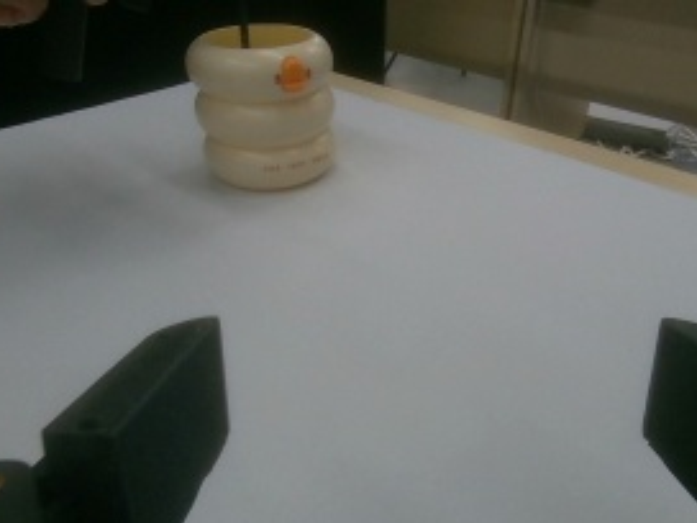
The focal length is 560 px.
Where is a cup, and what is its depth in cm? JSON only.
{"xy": [265, 103], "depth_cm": 37.9}
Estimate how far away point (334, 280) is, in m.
0.330
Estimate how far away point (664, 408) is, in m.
0.103
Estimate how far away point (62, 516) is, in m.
0.065
